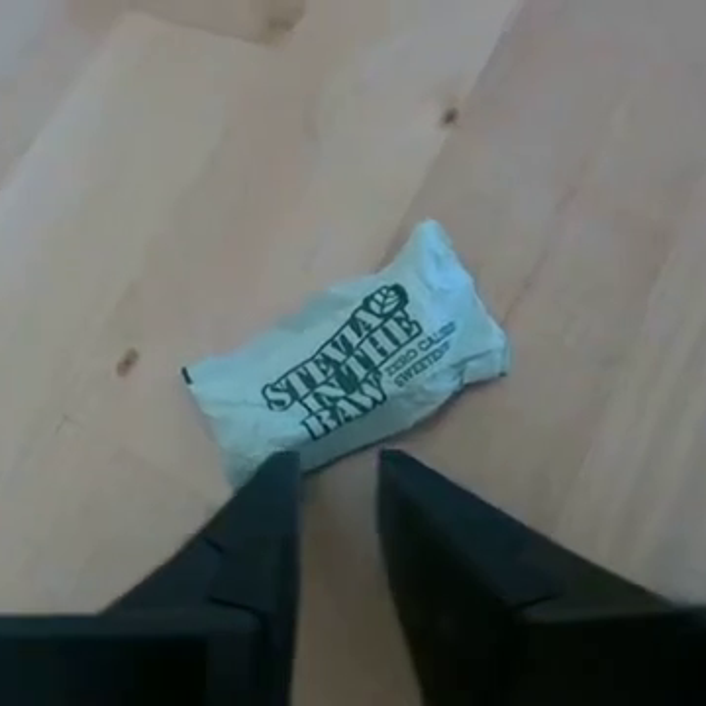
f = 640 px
**Is the gripper going to be short of the green-and-white Stevia sachet near (x=393, y=340) even after moving 2 cm in the direction it points? Answer yes or no.**
no

**Relative to the gripper's current aim, how far over and up or down is the green-and-white Stevia sachet near (x=393, y=340)?**
right 1.1 cm, then up 2.1 cm

